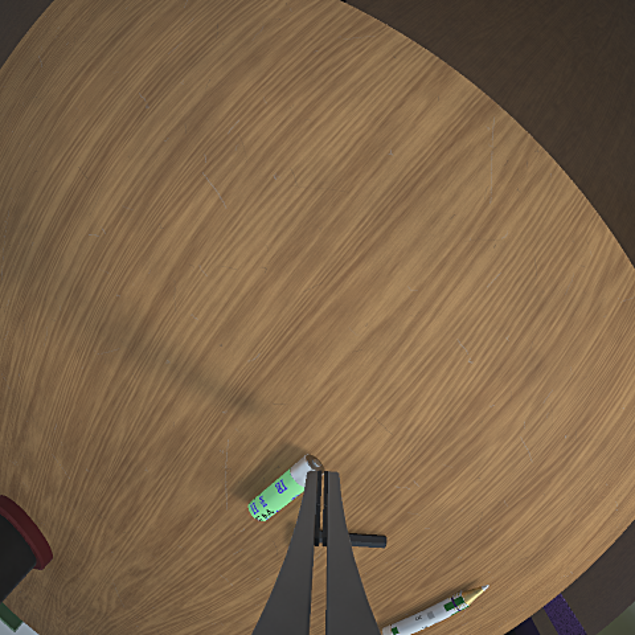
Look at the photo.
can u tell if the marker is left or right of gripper right
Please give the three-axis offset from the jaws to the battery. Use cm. 2.1 left, then 2.3 down, then 1.9 forward
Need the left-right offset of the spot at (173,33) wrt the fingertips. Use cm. 9.6 left
